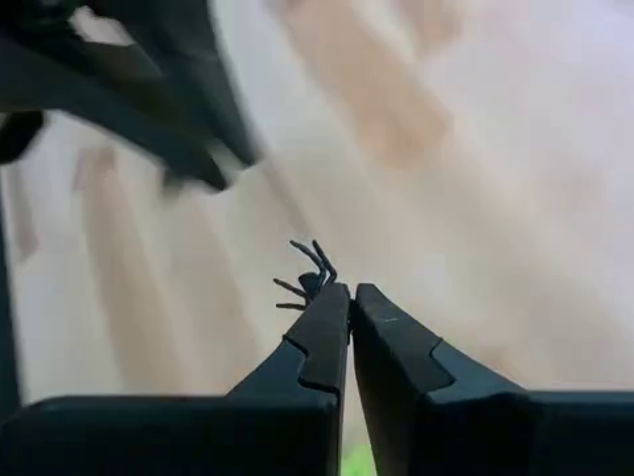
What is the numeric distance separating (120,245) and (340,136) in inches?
5.63

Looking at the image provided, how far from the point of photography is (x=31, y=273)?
27.1 cm

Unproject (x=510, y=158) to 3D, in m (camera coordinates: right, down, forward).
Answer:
(0.088, -0.036, 0.193)

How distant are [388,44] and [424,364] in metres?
0.216

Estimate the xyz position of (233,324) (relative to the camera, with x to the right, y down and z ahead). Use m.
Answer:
(-0.041, 0.042, 0.210)

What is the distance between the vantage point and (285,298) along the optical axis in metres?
0.206

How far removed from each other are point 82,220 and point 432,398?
27.2 cm

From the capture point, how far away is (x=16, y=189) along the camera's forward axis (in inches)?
12.04

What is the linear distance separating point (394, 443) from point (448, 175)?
150 mm

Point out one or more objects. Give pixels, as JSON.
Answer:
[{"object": "small black spider", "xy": [308, 280]}]

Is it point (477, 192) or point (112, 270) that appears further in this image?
point (112, 270)

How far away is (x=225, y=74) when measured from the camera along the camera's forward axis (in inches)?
5.38

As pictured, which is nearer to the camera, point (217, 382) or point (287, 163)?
point (217, 382)

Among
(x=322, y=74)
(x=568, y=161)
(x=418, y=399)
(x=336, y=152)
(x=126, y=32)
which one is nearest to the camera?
(x=418, y=399)

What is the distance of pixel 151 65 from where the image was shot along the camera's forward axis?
0.411 ft

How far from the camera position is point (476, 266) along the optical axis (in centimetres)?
18.2

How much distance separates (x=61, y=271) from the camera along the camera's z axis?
0.262m

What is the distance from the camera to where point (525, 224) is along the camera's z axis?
0.181 meters
